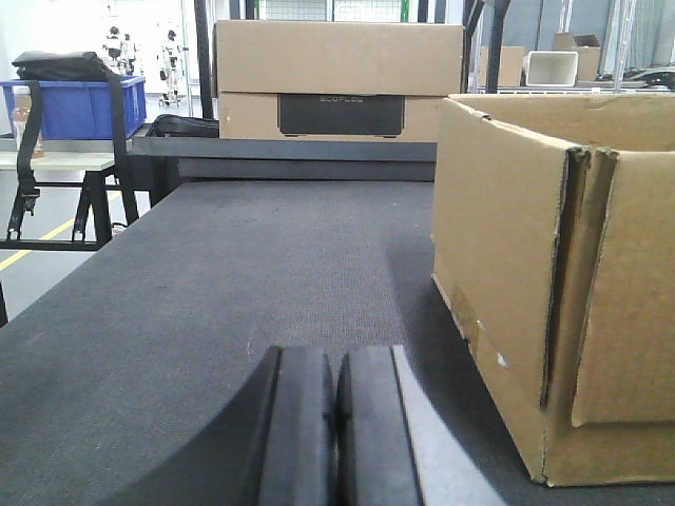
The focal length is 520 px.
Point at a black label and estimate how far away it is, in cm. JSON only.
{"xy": [341, 115], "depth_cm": 101.9}
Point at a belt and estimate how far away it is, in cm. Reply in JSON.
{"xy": [242, 274], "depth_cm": 59.3}
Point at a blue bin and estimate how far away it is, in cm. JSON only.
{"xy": [74, 105], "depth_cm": 149.9}
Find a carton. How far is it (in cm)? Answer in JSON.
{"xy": [548, 274], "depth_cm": 26.4}
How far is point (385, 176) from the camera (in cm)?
103.1
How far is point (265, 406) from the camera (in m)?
0.08
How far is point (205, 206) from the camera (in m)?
0.86
